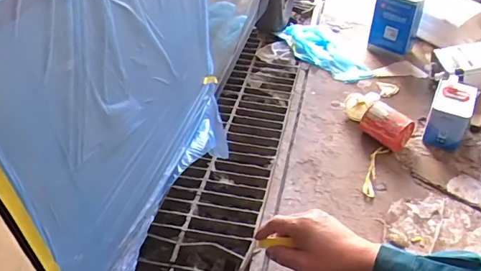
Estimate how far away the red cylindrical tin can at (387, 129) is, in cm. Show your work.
Edge pixels: (365, 111), (409, 140)
Real span ≈ 16.0 cm
Span in pixels = √((409 − 365)² + (140 − 111)²) = 53 px
Focal length ≈ 430 px
Distance = focal length × real span ÷ span in pixels = 430 × 16.0 ÷ 53 = 129.8 cm
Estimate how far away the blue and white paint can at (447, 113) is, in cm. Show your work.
Edge pixels: (455, 75), (432, 146)
Real span ≈ 23.5 cm
Span in pixels = √((455 − 432)² + (146 − 75)²) = 75 px
Distance = focal length × real span ÷ span in pixels = 430 × 23.5 ÷ 75 = 134.7 cm
